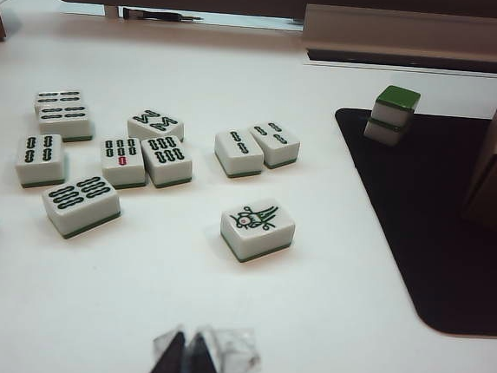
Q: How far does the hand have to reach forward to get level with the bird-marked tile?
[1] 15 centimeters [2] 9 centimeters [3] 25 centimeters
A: [1]
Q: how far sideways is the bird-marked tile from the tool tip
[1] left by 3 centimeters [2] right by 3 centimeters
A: [2]
